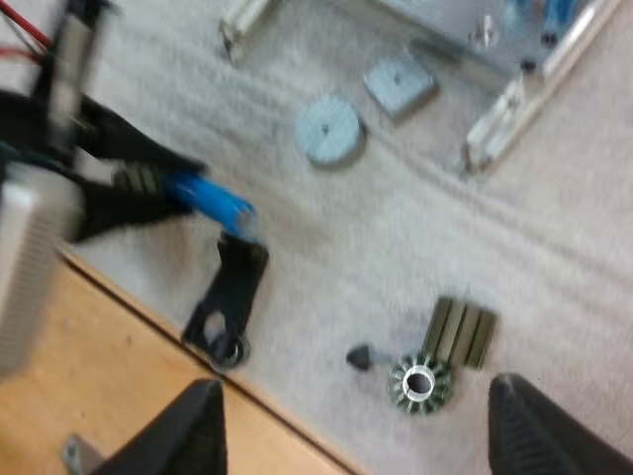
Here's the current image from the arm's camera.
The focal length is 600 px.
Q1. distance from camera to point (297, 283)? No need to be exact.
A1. 45 cm

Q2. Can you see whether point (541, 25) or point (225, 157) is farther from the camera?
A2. point (225, 157)

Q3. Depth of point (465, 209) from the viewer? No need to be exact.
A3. 43 cm

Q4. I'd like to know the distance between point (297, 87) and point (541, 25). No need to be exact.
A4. 19 cm

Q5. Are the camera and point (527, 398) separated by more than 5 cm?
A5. yep

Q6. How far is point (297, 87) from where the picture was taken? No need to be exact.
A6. 49 cm

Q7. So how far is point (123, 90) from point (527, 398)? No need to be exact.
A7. 50 cm

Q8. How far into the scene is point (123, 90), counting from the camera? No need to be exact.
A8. 53 cm

